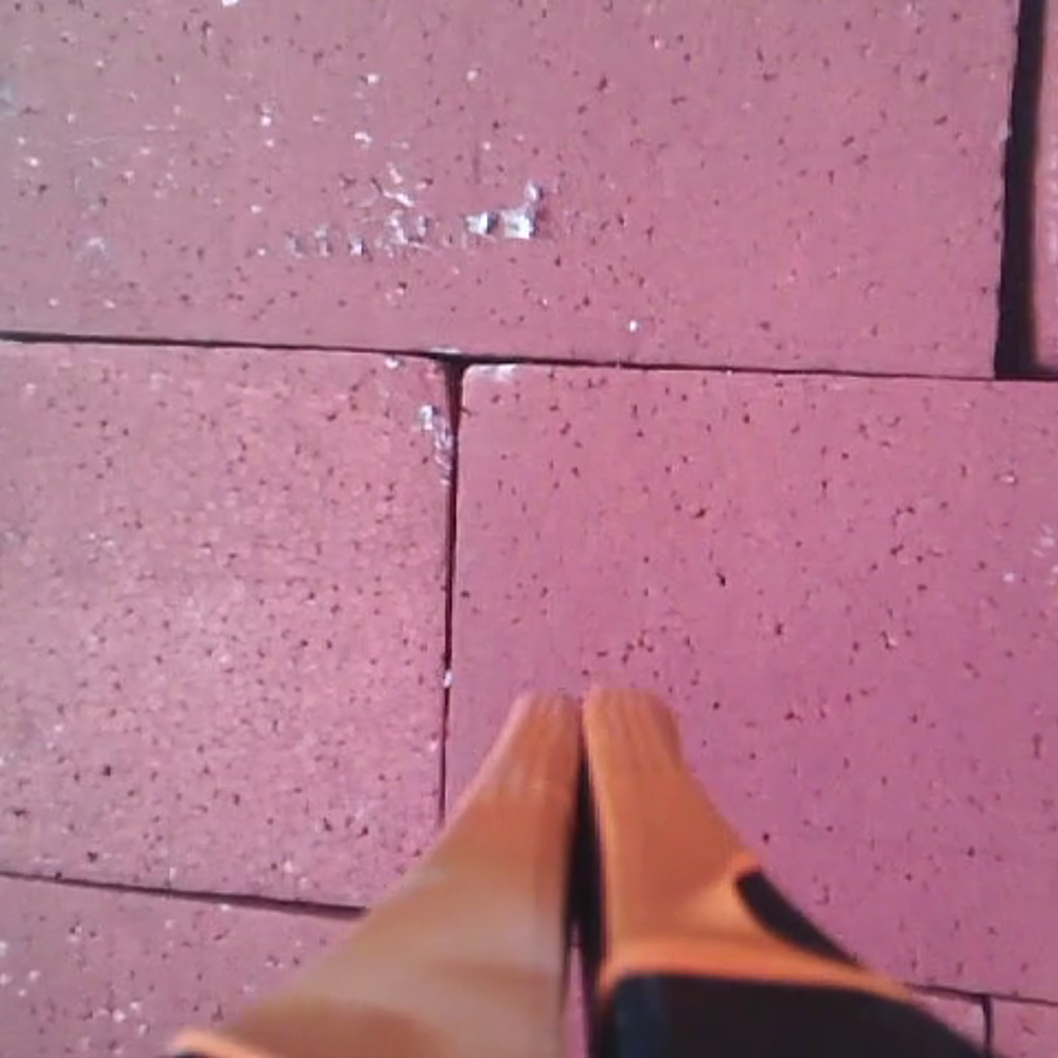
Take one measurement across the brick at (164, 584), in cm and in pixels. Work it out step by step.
Real size ≈ 11.9 cm
Edge pixels: (157, 884), (171, 349)
Apparent size = √((171 − 157)² + (884 − 349)²) = 535 px
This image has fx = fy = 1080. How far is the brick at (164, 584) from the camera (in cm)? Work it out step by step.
Depth = focal length × real size / apparent size = 1080 × 11.9 / 535 = 24.0 cm
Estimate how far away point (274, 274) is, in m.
0.235
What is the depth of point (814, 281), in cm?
21.6
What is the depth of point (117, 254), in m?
0.241
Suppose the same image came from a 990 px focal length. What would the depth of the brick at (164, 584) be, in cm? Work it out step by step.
Depth = focal length × real size / apparent size = 990 × 11.9 / 535 = 22.0 cm
